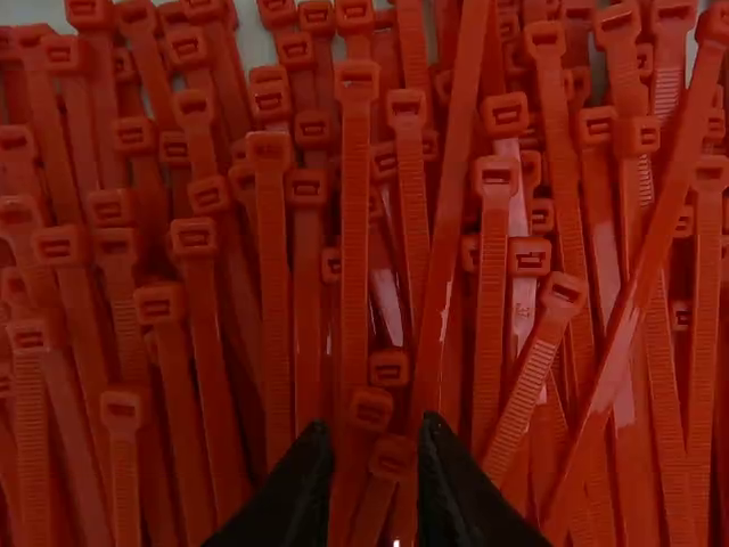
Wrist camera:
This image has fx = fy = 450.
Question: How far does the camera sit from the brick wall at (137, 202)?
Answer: I can't find the brick wall in this picture.

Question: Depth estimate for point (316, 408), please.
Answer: The depth is 9.9 centimetres.

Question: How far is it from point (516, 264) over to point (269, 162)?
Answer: About 5.7 centimetres, straight-line.

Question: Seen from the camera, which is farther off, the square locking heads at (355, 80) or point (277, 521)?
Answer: The square locking heads at (355, 80), by depth.

